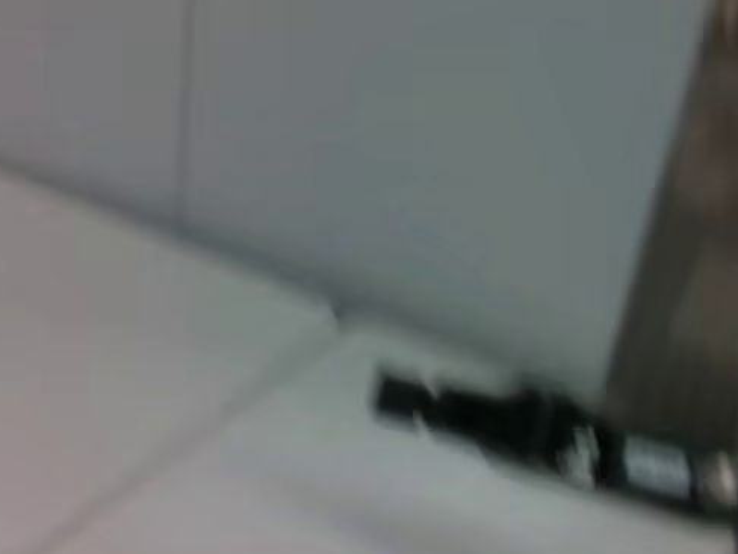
distance camera to pixel (493, 477) = 20.4 in
pixel (590, 356) distance from viewpoint = 26.1 in
camera-to-pixel (678, 336) distance = 80.4 in
viewer distance to pixel (312, 480) = 19.5 in
depth to pixel (371, 23) = 24.9 in
d(pixel (678, 336), pixel (371, 23)) = 62.9 in
depth at pixel (496, 133) = 24.8 in
